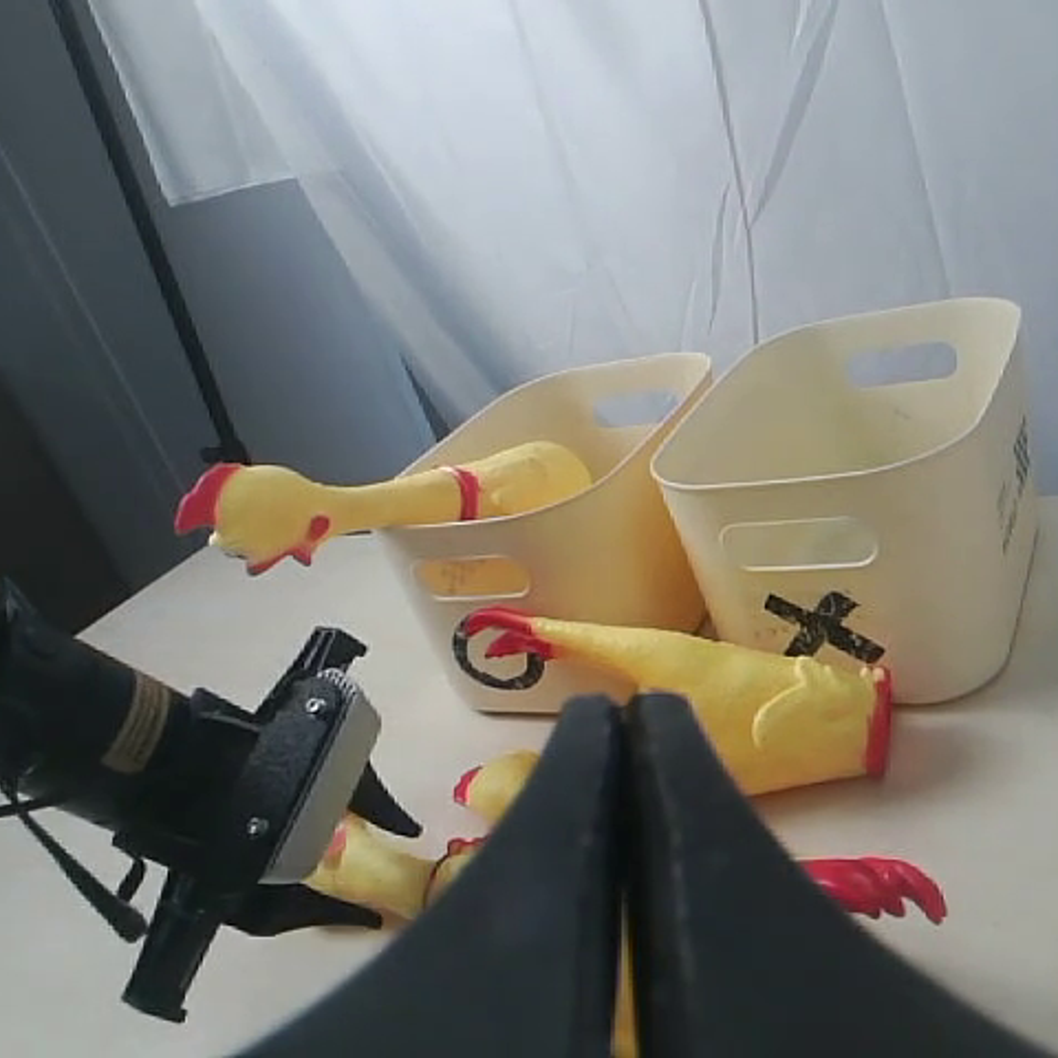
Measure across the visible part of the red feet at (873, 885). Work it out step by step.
Physical size: about 2.0 cm
Endpoints: (871, 915), (876, 858)
Size in the image = sqrt((876 - 871)^2 + (915 - 858)^2) = 57 px
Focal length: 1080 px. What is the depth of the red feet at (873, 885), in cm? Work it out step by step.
Depth = focal length * physical size / size in the image = 1080 * 2.0 / 57 = 37.9 cm
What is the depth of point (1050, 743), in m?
0.51
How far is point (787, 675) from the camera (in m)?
0.51
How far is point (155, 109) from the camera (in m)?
1.18
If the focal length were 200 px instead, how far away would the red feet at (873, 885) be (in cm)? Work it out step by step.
Depth = focal length * physical size / size in the image = 200 * 2.0 / 57 = 7.0 cm
